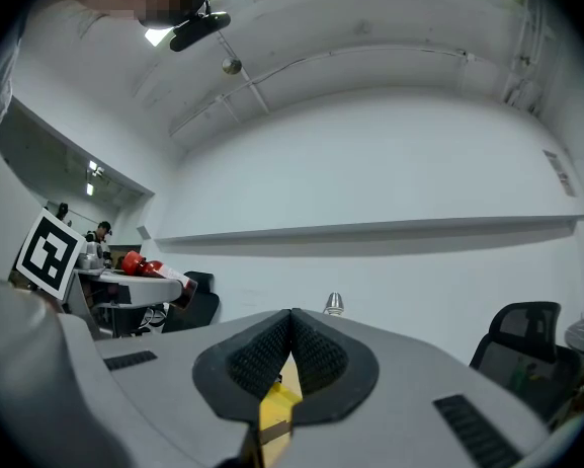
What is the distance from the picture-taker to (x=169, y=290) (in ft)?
0.465

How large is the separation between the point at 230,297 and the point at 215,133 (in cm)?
236.8

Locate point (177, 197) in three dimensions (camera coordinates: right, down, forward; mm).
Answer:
(-1571, -510, 1783)

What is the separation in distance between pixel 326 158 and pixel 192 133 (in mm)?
2320

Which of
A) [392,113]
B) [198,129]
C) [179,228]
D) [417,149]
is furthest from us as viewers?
[198,129]

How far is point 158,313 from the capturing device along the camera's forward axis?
3.278 feet

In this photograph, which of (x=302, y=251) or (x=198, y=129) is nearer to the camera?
(x=302, y=251)

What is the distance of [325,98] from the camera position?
1.416 m

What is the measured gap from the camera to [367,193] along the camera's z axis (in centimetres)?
87.3

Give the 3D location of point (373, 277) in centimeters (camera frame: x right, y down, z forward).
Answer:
(49.7, 26.1, 84.6)

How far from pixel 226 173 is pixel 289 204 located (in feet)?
3.011

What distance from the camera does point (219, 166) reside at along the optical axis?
160.0cm

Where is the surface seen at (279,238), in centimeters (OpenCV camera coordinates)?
(-9.3, 3.5, 116.2)

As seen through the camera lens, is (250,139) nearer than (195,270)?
No

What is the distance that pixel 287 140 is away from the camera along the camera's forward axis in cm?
132.4

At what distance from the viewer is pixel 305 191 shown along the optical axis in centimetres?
103.8

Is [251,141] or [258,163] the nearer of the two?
[258,163]

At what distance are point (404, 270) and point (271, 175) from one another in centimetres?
118.2

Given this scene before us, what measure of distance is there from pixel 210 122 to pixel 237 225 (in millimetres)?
1877

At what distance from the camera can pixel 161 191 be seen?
6.177 feet

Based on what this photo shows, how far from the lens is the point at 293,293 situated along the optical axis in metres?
0.983

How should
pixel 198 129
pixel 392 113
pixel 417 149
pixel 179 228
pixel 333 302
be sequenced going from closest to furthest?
pixel 333 302
pixel 417 149
pixel 392 113
pixel 179 228
pixel 198 129

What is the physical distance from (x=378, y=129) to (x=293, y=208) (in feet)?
3.216
